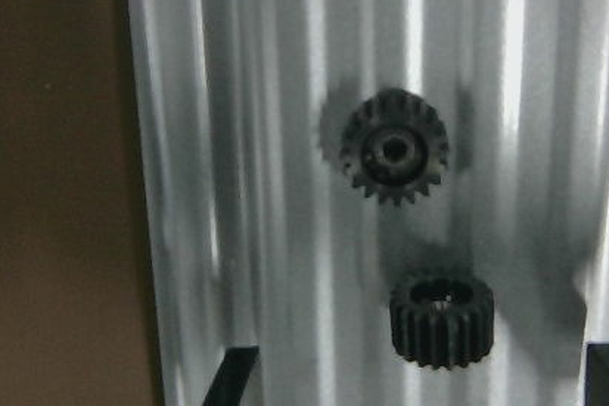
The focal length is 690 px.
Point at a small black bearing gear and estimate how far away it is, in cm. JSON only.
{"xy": [394, 145], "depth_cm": 13.7}
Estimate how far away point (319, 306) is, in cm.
15.7
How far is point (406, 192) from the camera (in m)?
0.14
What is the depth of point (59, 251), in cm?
16.2
